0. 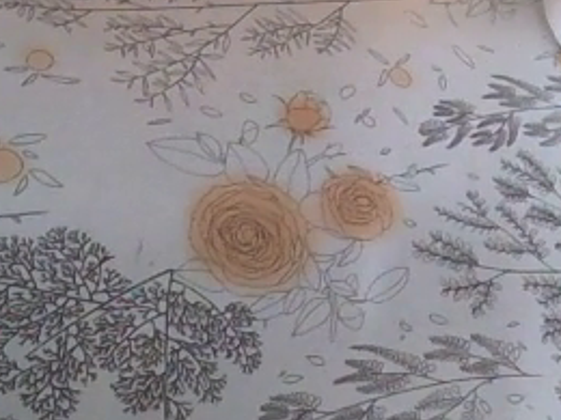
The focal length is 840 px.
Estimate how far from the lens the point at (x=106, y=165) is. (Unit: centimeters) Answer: ~27.2 centimetres.
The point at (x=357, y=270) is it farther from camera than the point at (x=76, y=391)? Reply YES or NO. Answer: YES.
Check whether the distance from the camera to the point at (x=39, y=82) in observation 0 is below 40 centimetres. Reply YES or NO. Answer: YES.
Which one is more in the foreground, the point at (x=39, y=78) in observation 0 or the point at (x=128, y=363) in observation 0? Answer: The point at (x=128, y=363) in observation 0.
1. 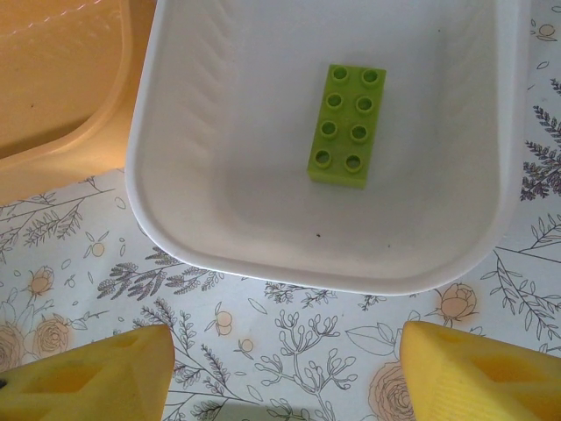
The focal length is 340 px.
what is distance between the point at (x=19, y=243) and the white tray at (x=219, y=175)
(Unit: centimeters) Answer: ~15.6 centimetres.
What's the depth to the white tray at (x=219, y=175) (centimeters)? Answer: ~21.3 centimetres.
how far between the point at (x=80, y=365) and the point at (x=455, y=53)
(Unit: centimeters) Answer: ~22.3 centimetres.
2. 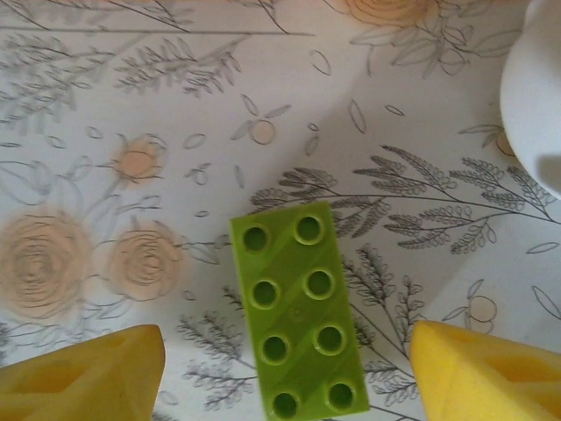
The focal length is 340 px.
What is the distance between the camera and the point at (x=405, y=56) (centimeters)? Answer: ~12.5 centimetres.
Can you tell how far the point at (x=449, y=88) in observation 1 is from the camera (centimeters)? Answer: ~19.3 centimetres.
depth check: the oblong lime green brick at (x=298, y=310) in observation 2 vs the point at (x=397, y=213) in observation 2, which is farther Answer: The point at (x=397, y=213) in observation 2.
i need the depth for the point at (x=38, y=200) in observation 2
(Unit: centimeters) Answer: ~13.0 centimetres.
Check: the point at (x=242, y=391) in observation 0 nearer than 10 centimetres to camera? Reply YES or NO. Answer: NO.
